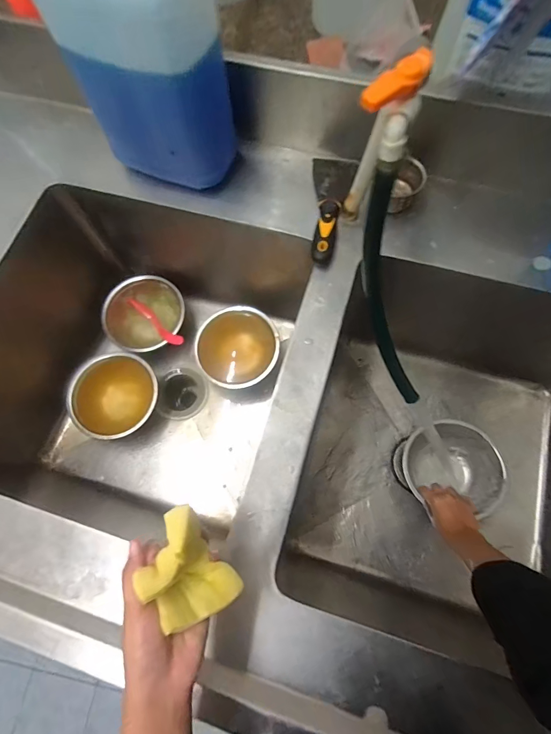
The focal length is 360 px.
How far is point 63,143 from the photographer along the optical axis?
586mm

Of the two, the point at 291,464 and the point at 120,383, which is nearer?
the point at 291,464

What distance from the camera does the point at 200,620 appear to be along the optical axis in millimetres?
279

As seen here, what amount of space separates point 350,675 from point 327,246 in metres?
0.49

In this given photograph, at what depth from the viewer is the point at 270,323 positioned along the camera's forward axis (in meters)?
0.73

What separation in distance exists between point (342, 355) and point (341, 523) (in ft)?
1.09

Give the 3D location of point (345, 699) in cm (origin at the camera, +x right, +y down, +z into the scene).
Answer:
(6.9, 32.3, 35.0)

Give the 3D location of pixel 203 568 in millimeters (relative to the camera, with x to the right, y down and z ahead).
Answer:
(-62, 172, 308)

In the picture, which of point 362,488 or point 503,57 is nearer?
point 503,57

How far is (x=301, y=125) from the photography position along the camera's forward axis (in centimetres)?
55.9

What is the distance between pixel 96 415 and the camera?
2.373ft

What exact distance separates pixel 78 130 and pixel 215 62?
1.006 ft

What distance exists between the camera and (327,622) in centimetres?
37.8

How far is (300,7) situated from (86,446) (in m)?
0.93

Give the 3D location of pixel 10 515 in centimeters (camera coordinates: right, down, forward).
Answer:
(-30.6, 17.1, 41.6)

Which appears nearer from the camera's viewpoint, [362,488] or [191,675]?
[191,675]

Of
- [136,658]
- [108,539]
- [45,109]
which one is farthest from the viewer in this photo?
[45,109]

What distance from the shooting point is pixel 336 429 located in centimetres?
73.7

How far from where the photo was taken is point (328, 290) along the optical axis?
50.2cm

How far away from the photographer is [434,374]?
760 mm

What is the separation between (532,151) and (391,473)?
573mm

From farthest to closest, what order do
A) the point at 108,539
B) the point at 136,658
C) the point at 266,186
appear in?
the point at 266,186 → the point at 108,539 → the point at 136,658

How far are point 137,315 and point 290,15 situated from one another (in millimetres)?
642
